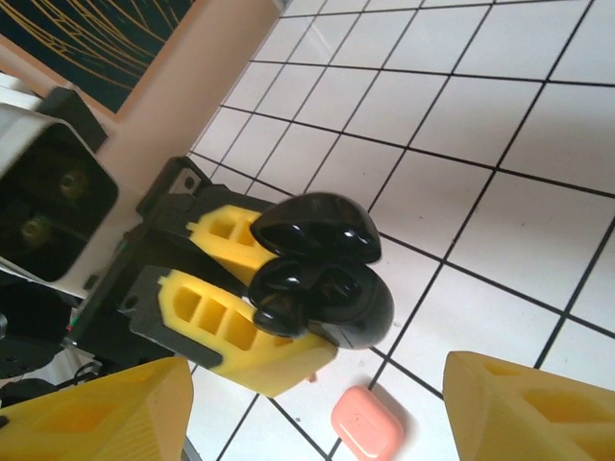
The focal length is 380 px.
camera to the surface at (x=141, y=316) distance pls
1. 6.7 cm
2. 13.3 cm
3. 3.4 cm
2
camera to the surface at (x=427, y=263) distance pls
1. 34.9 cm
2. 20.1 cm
1
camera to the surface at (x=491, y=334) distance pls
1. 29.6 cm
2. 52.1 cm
1
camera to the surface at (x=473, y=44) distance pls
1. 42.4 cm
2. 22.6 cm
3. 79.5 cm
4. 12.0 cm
1
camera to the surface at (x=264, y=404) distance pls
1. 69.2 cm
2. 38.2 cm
2
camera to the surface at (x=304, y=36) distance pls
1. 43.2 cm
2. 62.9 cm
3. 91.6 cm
2
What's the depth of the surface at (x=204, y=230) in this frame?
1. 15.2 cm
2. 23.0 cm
1
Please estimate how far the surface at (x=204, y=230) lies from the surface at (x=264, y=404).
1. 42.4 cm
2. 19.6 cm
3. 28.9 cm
3
